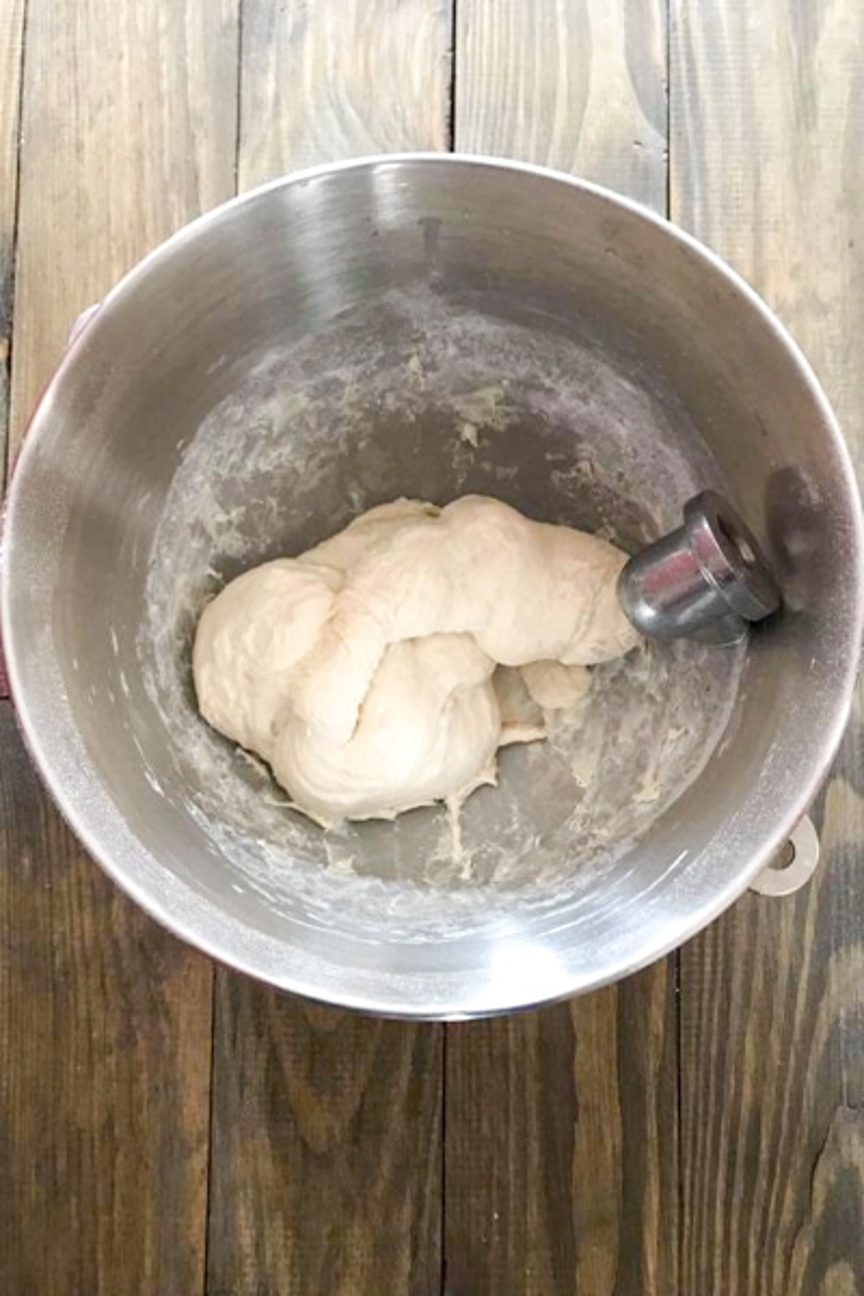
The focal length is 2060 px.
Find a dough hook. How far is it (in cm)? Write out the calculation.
Pixel: (700, 577)
Opposite edges: (627, 616), (759, 547)
Span in pixels = √((759 − 627)² + (616 − 547)²) = 149 px
Actual span ≈ 4.4 cm
Distance from the camera = focal length × actual span / span in pixels = 2060 × 4.4 / 149 = 60.8 cm
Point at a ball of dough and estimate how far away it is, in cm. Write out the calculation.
Pixel: (409, 653)
Opposite edges: (206, 718), (616, 579)
Span in pixels = √((616 − 206)² + (718 − 579)²) = 433 px
Actual span ≈ 13.6 cm
Distance from the camera = focal length × actual span / span in pixels = 2060 × 13.6 / 433 = 64.7 cm
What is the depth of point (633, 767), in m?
0.647
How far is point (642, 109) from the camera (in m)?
0.709
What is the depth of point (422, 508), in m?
0.681
